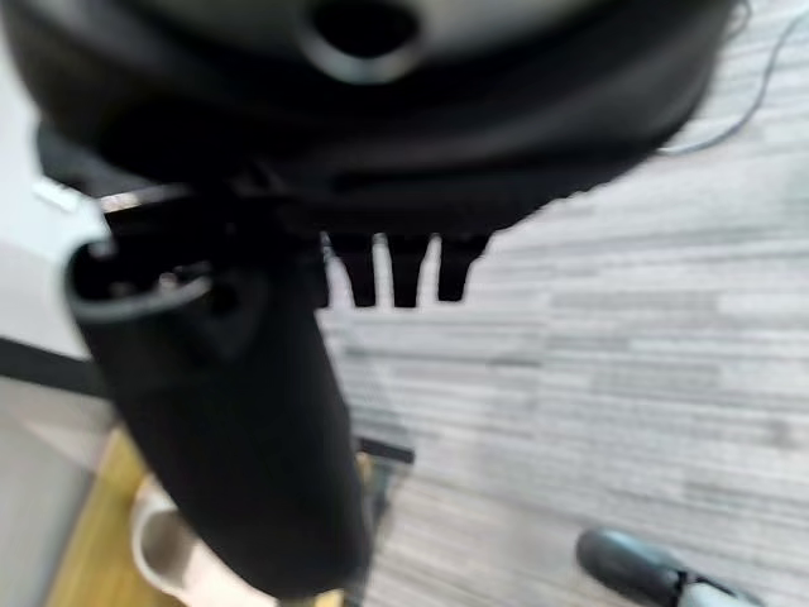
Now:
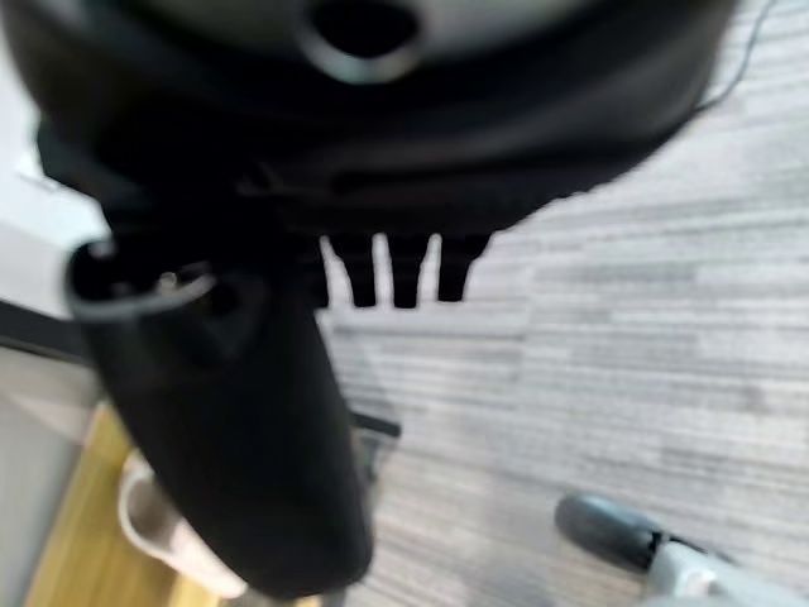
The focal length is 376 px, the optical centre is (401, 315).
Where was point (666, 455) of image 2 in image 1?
[690, 490]
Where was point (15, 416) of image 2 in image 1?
[29, 443]
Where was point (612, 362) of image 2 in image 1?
[632, 391]
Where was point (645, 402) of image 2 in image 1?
[667, 434]
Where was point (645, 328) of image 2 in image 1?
[666, 357]
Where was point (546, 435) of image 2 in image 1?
[565, 466]
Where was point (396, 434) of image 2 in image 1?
[409, 460]
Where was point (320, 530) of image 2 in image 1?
on the gripper
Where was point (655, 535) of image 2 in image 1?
[681, 574]
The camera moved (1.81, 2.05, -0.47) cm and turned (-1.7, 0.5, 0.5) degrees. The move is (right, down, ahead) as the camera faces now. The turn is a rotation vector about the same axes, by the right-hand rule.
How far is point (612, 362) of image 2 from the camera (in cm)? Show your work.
Same point in image 1: (632, 391)
Lens distortion: small
Without the rotation = (632, 391) rotated by (1.7, -0.5, -0.5) degrees = (627, 377)
Disparity in x = 627 − 612 = 15 px
Pixels from centre = 627 − 401 = 226 px
Depth = (focal length × move right − pixels from centre × move ahead) / disparity = (376 × 1.81 − 226 × (-0.47)) / 15 = (680.56 − (-106.22)) / 15 = 786.78 / 15 = 52.5 cm
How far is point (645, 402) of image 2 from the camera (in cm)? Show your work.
Same point in image 1: (667, 434)
Lens distortion: small
Without the rotation = (667, 434) rotated by (1.7, -0.5, -0.5) degrees = (661, 419)
Disparity in y = 419 − 402 = 17 px
Pixels from centre = 419 − 315 = 104 px
Depth = (focal length × move down − pixels from centre × move ahead) / disparity = (376 × 2.05 − 104 × (-0.47)) / 17 = (770.8 − (-48.88)) / 17 = 819.68 / 17 = 48.2 cm
